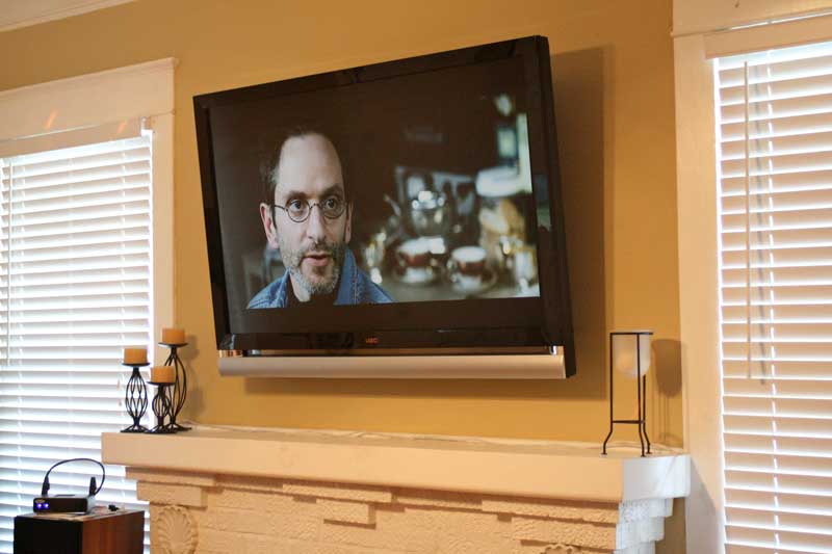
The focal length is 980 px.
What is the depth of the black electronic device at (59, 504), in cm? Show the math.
Edge pixels: (32, 504), (92, 503)
True size ≈ 21.3 cm
Size in the image = sqrt((92 - 32)^2 + (504 - 503)^2) = 60 px
Depth = focal length * true size / size in the image = 980 * 21.3 / 60 = 347.9 cm
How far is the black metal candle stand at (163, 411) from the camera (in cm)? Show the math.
Edge pixels: (163, 383), (160, 434)
True size ≈ 18.5 cm
Size in the image = sqrt((163 - 160)^2 + (434 - 383)^2) = 51 px
Depth = focal length * true size / size in the image = 980 * 18.5 / 51 = 355.5 cm
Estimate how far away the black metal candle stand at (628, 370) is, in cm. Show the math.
Edge pixels: (643, 330), (641, 456)
True size ≈ 34.7 cm
Size in the image = sqrt((643 - 641)^2 + (456 - 330)^2) = 126 px
Depth = focal length * true size / size in the image = 980 * 34.7 / 126 = 269.9 cm
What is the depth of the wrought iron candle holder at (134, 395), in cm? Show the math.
Edge pixels: (139, 366), (133, 432)
True size ≈ 24.9 cm
Size in the image = sqrt((139 - 133)^2 + (432 - 366)^2) = 66 px
Depth = focal length * true size / size in the image = 980 * 24.9 / 66 = 369.7 cm
